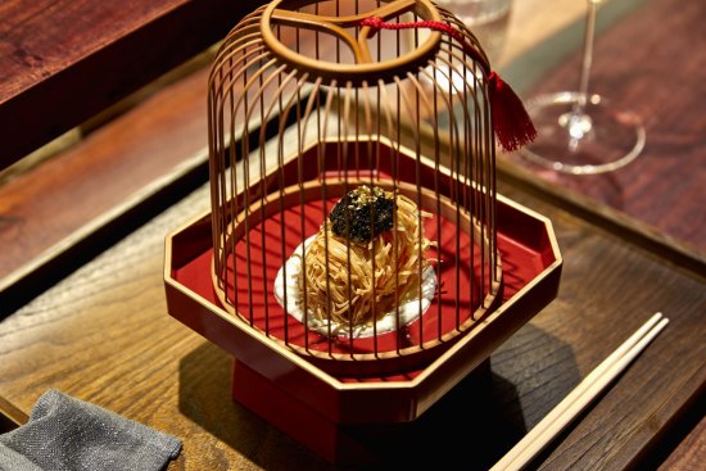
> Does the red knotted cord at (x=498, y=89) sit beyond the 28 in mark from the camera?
yes
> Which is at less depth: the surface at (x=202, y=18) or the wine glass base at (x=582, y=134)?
the surface at (x=202, y=18)
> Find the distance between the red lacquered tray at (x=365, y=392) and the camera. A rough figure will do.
94 cm
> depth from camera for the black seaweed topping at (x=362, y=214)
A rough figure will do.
97 cm
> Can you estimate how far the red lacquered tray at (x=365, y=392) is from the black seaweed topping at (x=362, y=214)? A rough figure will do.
10 cm
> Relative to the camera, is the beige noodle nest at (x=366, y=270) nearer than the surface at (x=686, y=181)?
yes
